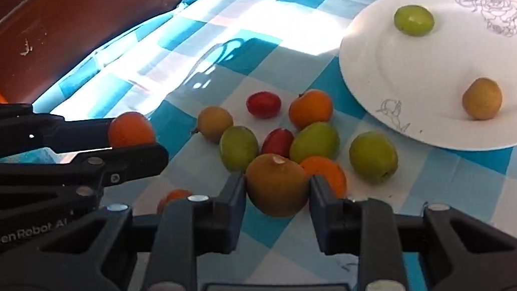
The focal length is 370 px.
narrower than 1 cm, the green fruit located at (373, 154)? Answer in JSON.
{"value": false}

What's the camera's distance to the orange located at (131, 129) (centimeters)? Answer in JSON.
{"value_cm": 19.0}

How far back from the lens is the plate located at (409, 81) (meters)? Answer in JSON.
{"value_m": 0.280}

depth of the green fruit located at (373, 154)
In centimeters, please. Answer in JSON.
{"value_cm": 21.9}

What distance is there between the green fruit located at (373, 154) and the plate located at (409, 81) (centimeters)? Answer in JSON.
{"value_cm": 8.9}

